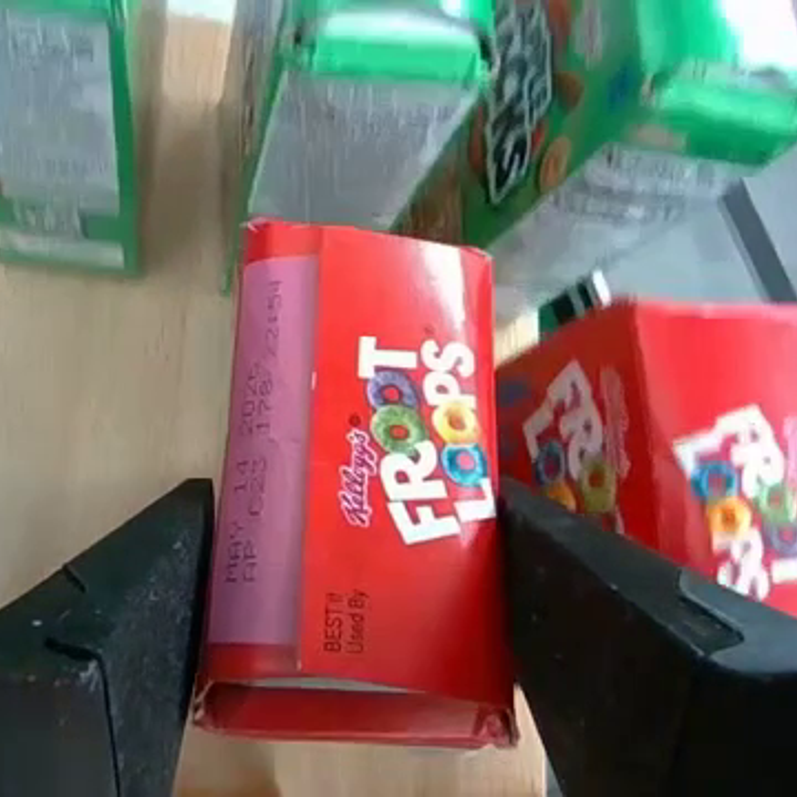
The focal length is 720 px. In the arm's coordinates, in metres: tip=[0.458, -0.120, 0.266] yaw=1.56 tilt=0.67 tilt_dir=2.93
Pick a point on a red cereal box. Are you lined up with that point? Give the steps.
Red cereal box: at (361, 479)
Going straight down, the gripper lands at: (364, 516)
Gap right in the image ≈ -0.005 m
Gap up in the image ≈ 0.002 m
Image right, in the arm's axes = (cos(yaw), sin(yaw)) = (cos(1.56), sin(1.56)) = (0.011, 1.000)
Image up, in the arm's axes = (-sin(yaw), cos(yaw)) = (-1.000, 0.011)
Move = gap right · image right + gap up · image up = -0.005 · (0.011, 1.000) + 0.002 · (-1.000, 0.011) = (-0.002, -0.005) m
Goal = tip + move = (0.458, -0.120) + (-0.002, -0.005) = (0.456, -0.125) m
Distance to move = √((-0.002)² + (-0.005)²) = 0.005 m
Lined up (within 0.02 m)? 0.005 < 0.02, so yes
